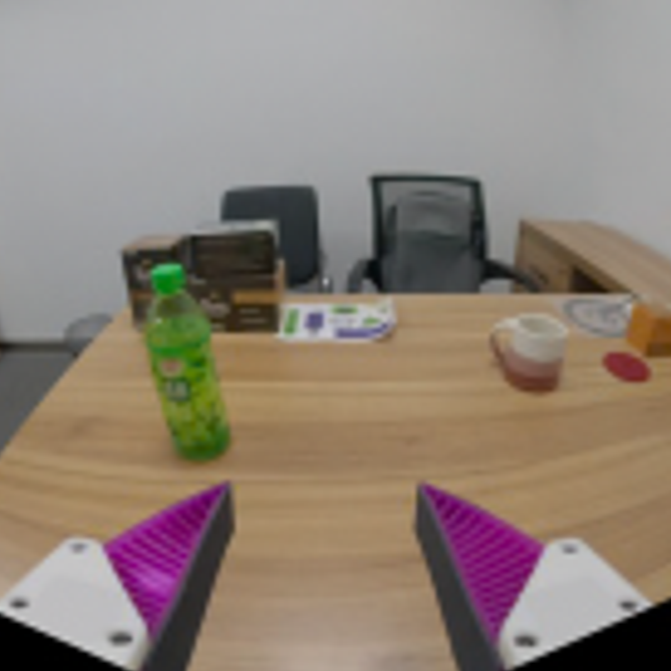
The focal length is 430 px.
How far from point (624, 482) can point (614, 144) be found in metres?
1.561

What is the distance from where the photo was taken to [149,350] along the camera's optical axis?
37.1 centimetres

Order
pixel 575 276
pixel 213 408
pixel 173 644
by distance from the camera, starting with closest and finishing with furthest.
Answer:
pixel 173 644 < pixel 213 408 < pixel 575 276

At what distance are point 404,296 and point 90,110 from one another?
5.610 feet

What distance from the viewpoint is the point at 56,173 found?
5.366ft

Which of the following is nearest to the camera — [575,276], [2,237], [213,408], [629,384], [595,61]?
[213,408]

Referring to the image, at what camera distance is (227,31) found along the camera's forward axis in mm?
1398

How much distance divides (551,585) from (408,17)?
6.250ft

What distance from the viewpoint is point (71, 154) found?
159.8cm

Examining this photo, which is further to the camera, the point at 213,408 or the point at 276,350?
the point at 276,350

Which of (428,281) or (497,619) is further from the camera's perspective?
(428,281)

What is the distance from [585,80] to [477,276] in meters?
1.117

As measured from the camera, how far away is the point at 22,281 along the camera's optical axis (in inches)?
73.97

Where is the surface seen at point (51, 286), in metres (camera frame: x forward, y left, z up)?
(1.897, 1.504, 0.249)

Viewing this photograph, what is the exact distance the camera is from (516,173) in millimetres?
1692

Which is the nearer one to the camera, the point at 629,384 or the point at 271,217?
the point at 629,384

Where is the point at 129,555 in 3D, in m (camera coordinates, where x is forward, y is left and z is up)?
(0.089, 0.051, -0.057)

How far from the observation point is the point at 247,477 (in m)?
0.406

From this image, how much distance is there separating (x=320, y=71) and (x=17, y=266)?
1.863m

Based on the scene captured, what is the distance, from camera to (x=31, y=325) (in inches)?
78.79

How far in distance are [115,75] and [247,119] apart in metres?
0.677

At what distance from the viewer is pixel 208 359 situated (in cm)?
39.1

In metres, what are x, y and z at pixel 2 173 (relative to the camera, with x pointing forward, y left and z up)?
(1.599, 1.742, 0.834)
